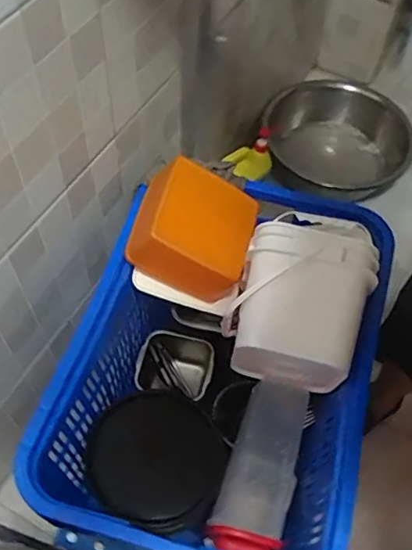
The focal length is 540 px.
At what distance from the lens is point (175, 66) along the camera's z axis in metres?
1.078

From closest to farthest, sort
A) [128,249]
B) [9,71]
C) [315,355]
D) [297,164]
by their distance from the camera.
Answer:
[9,71] < [315,355] < [128,249] < [297,164]

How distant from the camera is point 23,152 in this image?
0.777 metres

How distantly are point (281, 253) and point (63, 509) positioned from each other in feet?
1.586

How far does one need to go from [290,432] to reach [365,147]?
1.119m

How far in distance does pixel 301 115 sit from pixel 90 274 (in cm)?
97.0

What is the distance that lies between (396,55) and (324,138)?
0.486 meters

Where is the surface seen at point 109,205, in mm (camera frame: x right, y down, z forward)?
(-184, -129, 1046)

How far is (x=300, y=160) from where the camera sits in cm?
174.8

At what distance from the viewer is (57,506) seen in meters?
0.712

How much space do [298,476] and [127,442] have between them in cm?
31.0

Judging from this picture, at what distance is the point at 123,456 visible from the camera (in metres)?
0.955

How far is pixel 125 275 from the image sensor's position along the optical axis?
0.932m

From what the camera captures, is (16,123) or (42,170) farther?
(42,170)

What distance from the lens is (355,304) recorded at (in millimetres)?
802

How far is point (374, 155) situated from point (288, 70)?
37.4cm

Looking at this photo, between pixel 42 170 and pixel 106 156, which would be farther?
pixel 106 156

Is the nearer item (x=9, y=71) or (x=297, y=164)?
(x=9, y=71)

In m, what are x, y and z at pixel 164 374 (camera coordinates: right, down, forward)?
(-0.081, 0.196, 1.045)

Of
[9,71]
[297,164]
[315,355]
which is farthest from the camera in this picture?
[297,164]

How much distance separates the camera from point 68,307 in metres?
1.080

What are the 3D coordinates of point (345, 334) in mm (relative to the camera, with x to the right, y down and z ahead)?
(204, 88, 789)

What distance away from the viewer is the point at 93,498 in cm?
93.6
